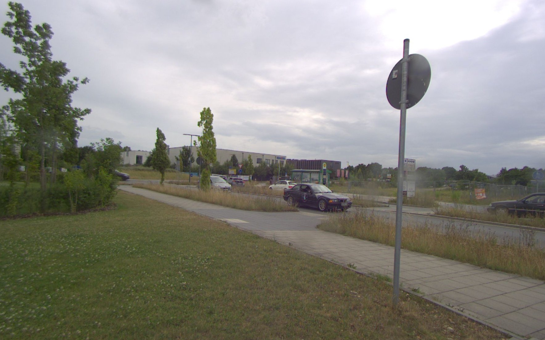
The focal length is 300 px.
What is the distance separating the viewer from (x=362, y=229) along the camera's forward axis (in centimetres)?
849

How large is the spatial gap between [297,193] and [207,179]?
7153mm

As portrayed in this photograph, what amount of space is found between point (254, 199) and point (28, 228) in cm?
980

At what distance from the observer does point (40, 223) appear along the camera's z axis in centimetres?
705

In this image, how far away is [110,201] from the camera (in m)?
12.6

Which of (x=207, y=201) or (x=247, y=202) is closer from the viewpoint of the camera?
(x=247, y=202)

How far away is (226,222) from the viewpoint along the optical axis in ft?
27.4

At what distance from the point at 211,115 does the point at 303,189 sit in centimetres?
896

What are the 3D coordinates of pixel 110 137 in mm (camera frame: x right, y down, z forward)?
(-7067, -1358, 13100)

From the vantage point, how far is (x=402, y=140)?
3.40m

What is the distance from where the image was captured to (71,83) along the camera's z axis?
9.89 meters

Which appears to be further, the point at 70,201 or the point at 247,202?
the point at 247,202

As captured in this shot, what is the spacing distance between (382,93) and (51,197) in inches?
385

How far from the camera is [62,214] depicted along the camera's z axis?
27.9ft

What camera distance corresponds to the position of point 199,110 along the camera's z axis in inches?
829

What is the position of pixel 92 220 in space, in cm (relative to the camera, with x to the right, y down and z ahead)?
(-451, 123, 754)

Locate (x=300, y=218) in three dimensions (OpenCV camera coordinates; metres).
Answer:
(1.04, 1.74, 11.31)

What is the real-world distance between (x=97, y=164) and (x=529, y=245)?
1349 centimetres

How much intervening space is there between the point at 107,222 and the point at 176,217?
182 cm

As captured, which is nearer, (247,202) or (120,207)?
(120,207)

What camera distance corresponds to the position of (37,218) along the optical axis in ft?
25.3

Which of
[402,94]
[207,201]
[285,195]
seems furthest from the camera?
[285,195]

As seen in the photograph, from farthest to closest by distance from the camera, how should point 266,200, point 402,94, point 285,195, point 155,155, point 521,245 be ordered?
point 155,155, point 285,195, point 266,200, point 521,245, point 402,94
